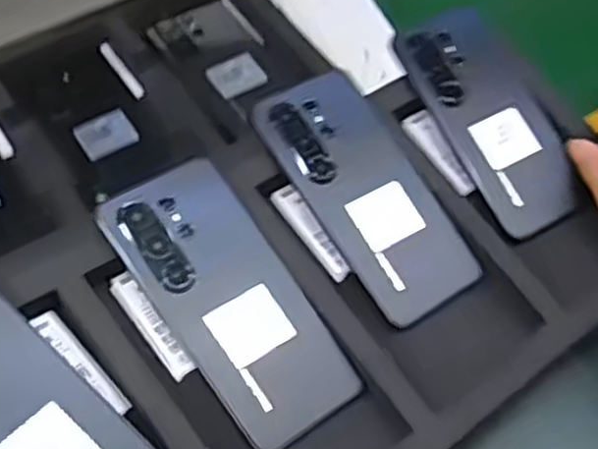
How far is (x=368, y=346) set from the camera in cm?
44.7

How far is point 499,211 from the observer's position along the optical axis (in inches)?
20.20

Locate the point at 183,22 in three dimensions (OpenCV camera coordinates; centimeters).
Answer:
(-9.9, -17.7, 72.8)

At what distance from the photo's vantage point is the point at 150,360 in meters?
0.441

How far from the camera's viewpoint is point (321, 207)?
48.7cm

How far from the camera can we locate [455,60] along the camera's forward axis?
0.549 m

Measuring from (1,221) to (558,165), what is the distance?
1.345 feet

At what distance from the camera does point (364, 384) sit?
44.3 cm

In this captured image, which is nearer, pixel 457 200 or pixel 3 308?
pixel 3 308

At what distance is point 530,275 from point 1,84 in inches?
18.32

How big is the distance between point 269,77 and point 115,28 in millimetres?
147

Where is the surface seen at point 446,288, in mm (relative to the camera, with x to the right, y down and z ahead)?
(95, 41, 481)

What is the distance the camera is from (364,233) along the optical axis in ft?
1.593

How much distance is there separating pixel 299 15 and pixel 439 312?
39.5 cm

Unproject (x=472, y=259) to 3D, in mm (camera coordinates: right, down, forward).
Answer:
(114, 23, 491)

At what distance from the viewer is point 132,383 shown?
16.48 inches

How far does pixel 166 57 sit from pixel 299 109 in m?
0.237

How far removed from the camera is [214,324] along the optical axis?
43.6 centimetres

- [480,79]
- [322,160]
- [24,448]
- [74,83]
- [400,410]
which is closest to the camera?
[24,448]

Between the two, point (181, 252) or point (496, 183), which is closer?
point (181, 252)

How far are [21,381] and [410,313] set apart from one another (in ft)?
0.730

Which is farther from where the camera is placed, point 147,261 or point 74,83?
point 74,83

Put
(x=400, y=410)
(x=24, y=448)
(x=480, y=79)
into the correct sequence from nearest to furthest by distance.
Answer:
(x=24, y=448) < (x=400, y=410) < (x=480, y=79)
